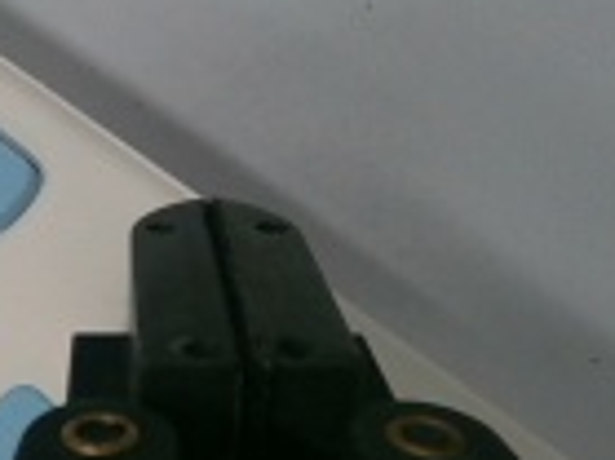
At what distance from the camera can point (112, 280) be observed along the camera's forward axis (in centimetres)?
11.2

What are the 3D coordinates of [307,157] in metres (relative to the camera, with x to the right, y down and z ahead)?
(-0.001, -0.011, 0.150)

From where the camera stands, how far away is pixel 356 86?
0.500 ft

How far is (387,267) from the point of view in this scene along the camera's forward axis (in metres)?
0.14

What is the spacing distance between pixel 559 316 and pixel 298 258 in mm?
54

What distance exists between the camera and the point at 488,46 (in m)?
0.15

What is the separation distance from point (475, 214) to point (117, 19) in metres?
0.07

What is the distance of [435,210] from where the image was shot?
0.471 ft

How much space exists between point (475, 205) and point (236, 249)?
0.189 ft

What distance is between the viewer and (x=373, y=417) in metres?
0.08

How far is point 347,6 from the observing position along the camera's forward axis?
6.19 inches

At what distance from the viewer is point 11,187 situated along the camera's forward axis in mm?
120

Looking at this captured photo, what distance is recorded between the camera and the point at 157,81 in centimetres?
15.8

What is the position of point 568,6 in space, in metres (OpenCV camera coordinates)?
(0.037, -0.033, 0.151)

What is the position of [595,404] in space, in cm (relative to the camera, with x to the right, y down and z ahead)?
(3.5, 2.2, 13.2)

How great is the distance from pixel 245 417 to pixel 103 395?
14mm

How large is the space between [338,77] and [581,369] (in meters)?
0.06

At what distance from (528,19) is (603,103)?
1.7cm
